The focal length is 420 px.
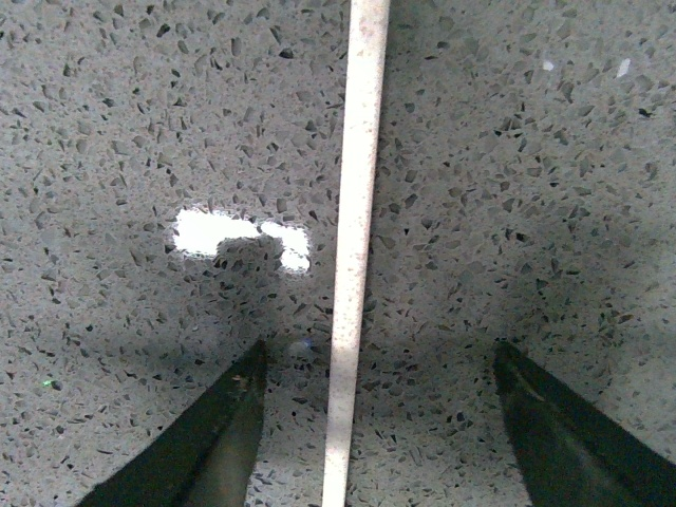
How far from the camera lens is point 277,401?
0.349 ft

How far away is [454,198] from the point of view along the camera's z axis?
0.092 m

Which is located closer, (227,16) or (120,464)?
(227,16)

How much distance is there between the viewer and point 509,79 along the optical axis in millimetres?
85

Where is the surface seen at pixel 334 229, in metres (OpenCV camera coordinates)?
(-0.001, -0.006, 0.094)

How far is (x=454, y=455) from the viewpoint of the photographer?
0.360ft

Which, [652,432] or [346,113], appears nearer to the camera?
[346,113]

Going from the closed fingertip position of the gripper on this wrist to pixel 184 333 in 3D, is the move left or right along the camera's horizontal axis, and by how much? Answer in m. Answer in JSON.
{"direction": "left", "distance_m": 0.045}

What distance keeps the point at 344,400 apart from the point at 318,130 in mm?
63

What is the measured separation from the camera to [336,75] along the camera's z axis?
86 mm

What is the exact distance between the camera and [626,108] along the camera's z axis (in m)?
0.086

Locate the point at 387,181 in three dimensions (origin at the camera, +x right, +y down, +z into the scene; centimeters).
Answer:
(1.1, -1.7, 9.1)

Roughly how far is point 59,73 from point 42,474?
10.5 centimetres

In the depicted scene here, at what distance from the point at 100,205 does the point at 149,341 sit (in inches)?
1.35

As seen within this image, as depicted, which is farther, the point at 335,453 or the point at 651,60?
the point at 335,453

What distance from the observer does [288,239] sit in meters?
0.095

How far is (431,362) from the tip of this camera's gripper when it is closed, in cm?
1.5

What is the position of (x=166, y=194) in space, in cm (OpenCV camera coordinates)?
(-3.8, -1.4, 9.3)

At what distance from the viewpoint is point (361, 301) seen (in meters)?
0.096

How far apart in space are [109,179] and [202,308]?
0.036 metres

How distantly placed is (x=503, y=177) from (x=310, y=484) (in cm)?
9.2

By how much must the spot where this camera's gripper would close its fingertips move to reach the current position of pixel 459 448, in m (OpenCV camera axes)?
(0.024, 0.027, 0.009)

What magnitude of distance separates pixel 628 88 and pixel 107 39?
0.107 meters

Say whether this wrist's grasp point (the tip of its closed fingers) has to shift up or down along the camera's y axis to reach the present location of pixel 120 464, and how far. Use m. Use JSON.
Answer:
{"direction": "down", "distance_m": 0.033}

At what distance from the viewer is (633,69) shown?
8.4 centimetres
